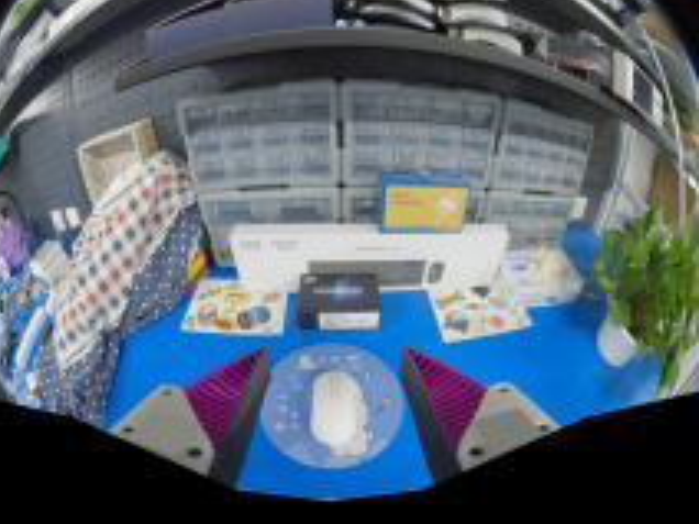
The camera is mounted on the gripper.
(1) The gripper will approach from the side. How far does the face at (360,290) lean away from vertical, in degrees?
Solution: ~88 degrees
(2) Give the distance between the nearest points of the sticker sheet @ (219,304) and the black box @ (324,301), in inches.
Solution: ~1.4 in
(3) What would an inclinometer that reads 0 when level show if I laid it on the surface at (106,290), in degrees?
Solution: ~77 degrees
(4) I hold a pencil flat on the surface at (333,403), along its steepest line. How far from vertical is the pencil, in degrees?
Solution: ~73 degrees
